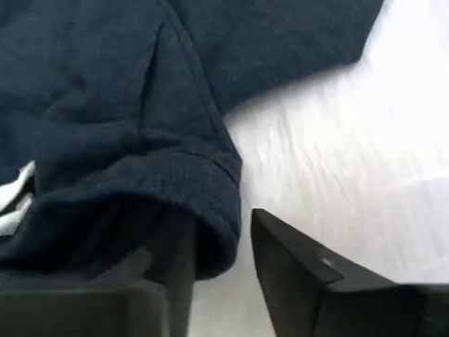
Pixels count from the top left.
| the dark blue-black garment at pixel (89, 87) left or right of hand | left |
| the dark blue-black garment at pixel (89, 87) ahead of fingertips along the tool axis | 63 mm |
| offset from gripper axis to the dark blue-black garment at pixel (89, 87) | left: 64 mm, up: 43 mm |
